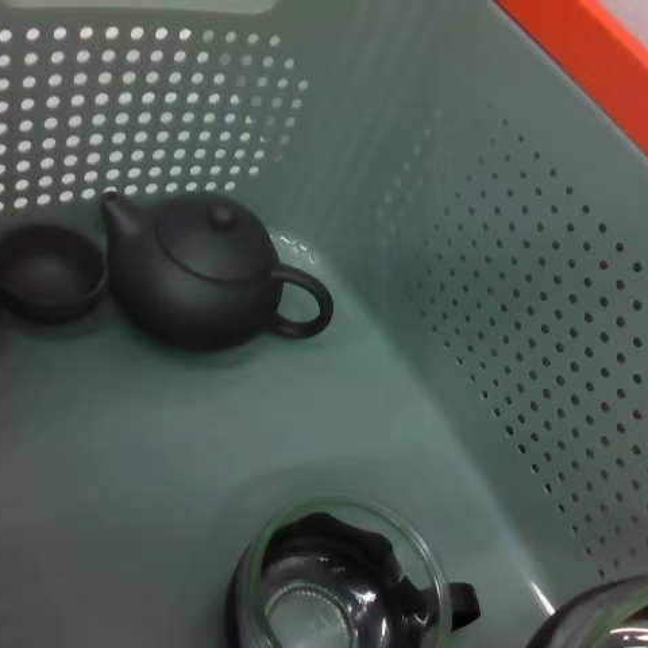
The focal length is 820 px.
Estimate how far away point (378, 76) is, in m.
0.387
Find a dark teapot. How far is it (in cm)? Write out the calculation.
Position in the image: (199, 277)
Opposite edges: (110, 270), (306, 272)
Span in the image = √((306 − 110)² + (272 − 270)²) = 196 px
Real span ≈ 9.3 cm
Depth = focal length × real span ÷ span in the image = 820 × 9.3 ÷ 196 = 38.9 cm
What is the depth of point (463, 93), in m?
0.366
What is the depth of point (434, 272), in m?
0.411
